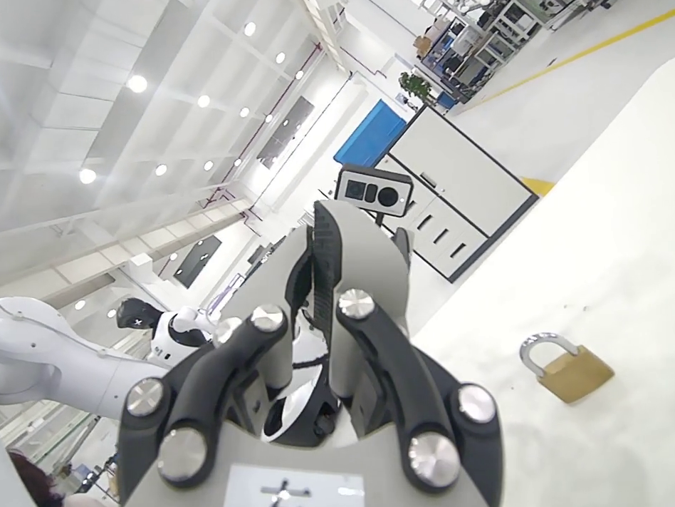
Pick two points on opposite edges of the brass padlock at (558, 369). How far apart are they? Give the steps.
Real span ≈ 4.2 cm
Endpoints: (545, 387), (578, 345)
Apparent span = √((578 − 545)² + (387 − 345)²) = 53 px
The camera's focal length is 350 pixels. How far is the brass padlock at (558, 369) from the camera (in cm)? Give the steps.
Distance from the camera = focal length × real span ÷ apparent span = 350 × 4.2 ÷ 53 = 27.7 cm
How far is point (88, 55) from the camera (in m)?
3.150
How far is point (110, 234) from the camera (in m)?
4.925
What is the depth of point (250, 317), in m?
0.087
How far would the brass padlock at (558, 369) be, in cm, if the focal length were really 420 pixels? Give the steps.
Distance from the camera = focal length × real span ÷ apparent span = 420 × 4.2 ÷ 53 = 33.3 cm
